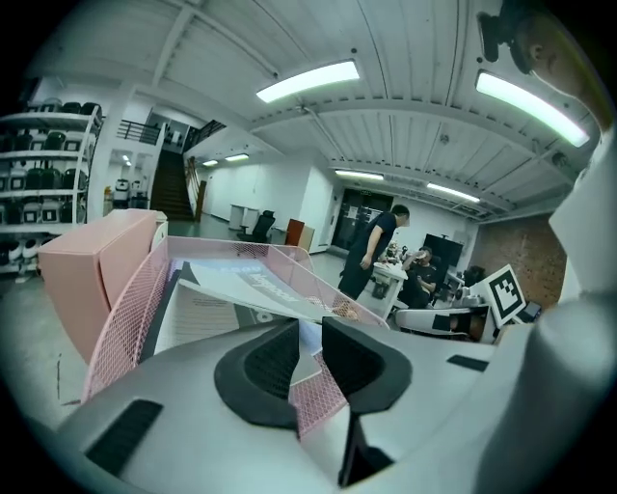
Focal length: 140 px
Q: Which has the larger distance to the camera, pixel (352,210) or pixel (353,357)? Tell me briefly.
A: Pixel (352,210), by depth.
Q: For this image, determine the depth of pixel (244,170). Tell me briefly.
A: Close to 4.11 metres.
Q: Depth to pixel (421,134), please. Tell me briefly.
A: Estimated at 1.58 metres.
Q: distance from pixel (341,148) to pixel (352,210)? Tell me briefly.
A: Roughly 2.28 metres.
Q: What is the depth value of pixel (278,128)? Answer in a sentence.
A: Pixel (278,128) sits about 2.52 metres away.
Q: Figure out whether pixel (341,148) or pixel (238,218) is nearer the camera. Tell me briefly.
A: Looks like pixel (341,148).
